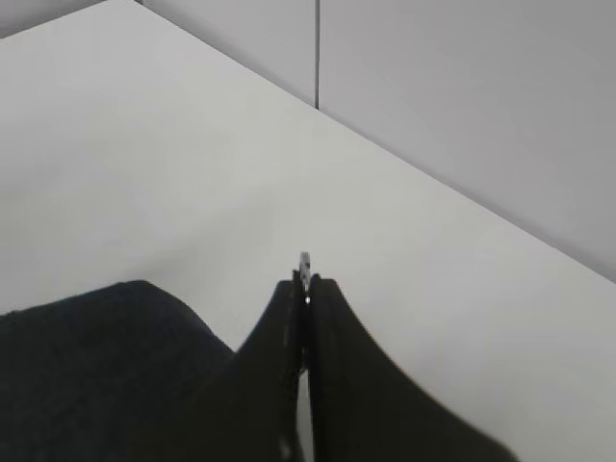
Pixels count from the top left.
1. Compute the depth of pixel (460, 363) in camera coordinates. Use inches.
12 in
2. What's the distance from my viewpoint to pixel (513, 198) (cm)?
39 cm
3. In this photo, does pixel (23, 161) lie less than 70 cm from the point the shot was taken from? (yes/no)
yes
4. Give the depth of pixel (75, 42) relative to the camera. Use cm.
63 cm
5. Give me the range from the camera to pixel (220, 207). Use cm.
42 cm
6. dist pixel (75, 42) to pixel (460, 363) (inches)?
24 in
